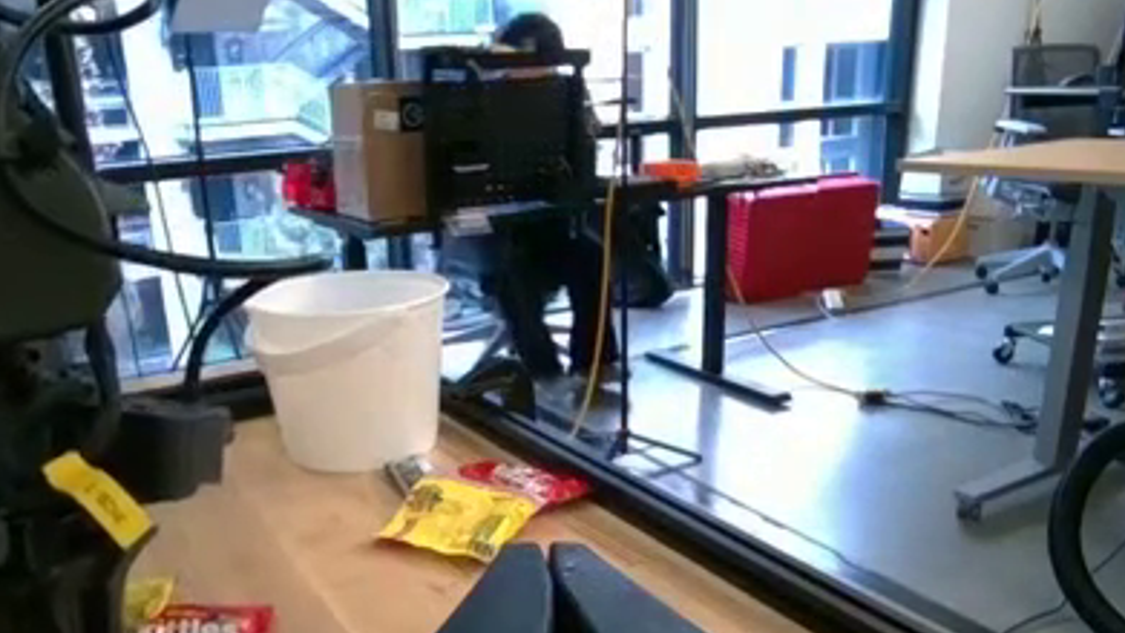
- What would you say the width of the white bucket is?
[A] 0.120m
[B] 0.073m
[C] 0.044m
[D] 0.027m
- A
- How far does the red packet at pixel (553, 490) sit from the yellow candy packet at pixel (458, 519)?
[A] 0.069m
[B] 0.295m
[C] 0.142m
[D] 0.033m
- A
